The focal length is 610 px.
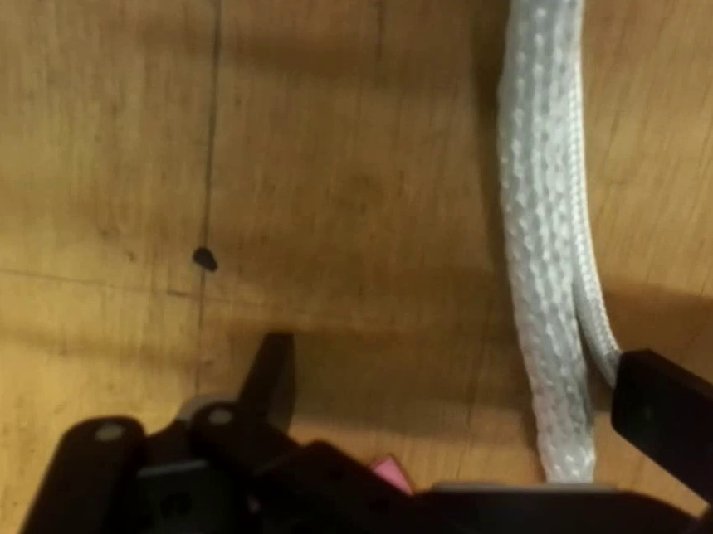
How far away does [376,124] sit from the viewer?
13.6 centimetres

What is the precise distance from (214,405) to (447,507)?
0.049 meters

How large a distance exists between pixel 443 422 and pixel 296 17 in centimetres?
10.7

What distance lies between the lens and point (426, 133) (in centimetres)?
13.6

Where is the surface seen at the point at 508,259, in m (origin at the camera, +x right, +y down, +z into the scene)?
(0.036, -0.002, 0.144)

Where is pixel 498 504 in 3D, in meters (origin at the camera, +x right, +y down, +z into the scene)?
(0.022, 0.036, 0.094)

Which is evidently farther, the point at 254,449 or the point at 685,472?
the point at 685,472

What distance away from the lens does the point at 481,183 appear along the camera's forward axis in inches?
5.53

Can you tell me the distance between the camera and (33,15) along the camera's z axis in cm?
12.8

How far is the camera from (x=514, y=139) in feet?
0.435

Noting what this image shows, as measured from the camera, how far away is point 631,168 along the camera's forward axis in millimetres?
139

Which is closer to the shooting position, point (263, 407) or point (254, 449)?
point (254, 449)

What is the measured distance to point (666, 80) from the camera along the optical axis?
0.132 meters

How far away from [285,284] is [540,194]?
0.063 meters

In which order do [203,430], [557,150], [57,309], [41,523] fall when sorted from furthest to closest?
[57,309] > [557,150] > [203,430] > [41,523]

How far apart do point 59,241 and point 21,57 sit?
4.3 centimetres

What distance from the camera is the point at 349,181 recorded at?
14.0cm
